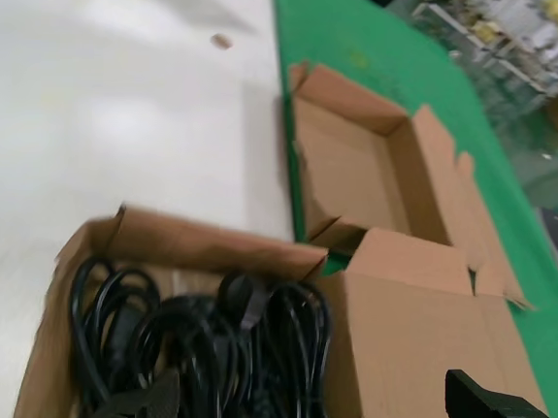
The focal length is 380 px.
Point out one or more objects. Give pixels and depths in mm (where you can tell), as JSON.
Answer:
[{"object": "empty box", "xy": [344, 175], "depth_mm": 496}, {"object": "cords", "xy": [213, 354]}]

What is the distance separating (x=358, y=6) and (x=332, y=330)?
0.813 m

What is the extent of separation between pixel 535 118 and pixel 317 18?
482.6 centimetres

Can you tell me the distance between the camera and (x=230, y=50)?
1.709 ft

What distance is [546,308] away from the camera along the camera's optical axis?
23.14 inches

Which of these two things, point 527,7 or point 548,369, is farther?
point 527,7

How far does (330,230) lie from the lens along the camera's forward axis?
0.369 metres

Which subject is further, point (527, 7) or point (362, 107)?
point (527, 7)

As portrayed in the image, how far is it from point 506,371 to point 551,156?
181.59 inches

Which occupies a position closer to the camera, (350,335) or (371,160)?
(350,335)

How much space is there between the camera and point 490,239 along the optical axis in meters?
0.605

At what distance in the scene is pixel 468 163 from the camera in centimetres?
70.4

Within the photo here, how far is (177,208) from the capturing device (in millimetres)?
347

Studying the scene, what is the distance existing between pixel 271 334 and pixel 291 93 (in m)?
0.302

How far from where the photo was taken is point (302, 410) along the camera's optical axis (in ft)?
0.868

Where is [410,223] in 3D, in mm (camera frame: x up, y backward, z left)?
(-20, -510, -178)

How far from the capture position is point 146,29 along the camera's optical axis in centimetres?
45.7

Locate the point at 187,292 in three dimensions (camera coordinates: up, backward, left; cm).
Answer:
(-6.6, -30.0, 7.2)
